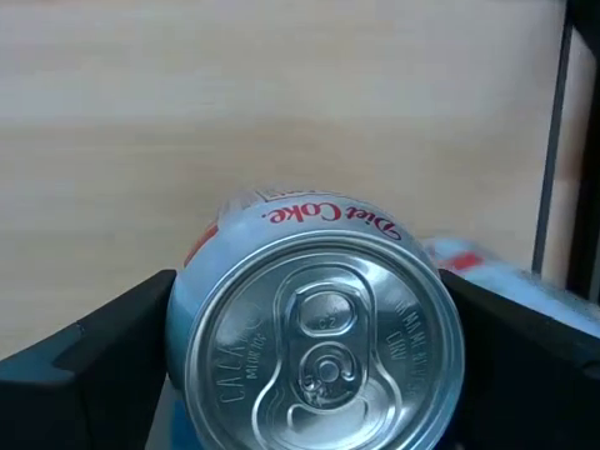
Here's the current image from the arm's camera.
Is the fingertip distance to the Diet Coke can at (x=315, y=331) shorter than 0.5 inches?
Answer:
no
